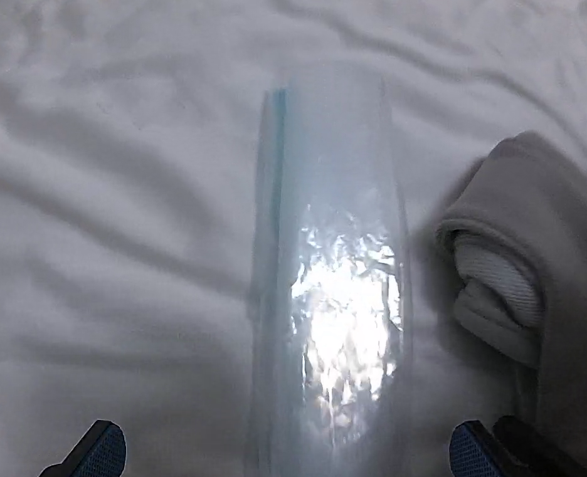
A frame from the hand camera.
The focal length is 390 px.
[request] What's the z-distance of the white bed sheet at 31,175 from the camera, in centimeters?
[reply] 12.1 cm
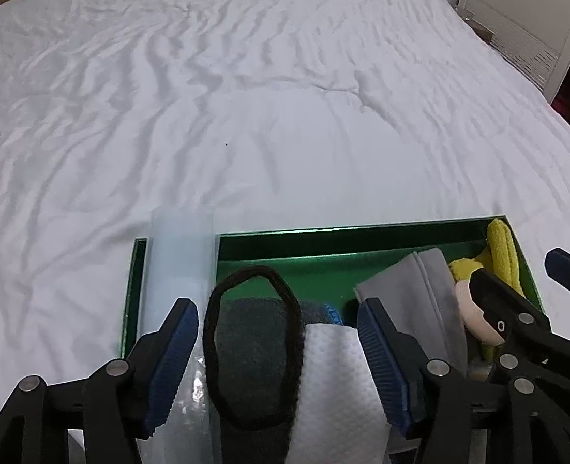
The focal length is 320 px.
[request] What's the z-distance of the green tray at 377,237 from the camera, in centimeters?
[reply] 19.5 cm
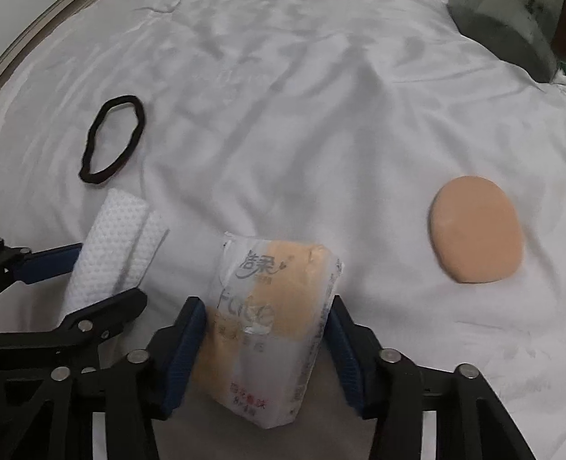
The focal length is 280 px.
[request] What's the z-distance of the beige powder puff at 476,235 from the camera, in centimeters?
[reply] 9.6 cm
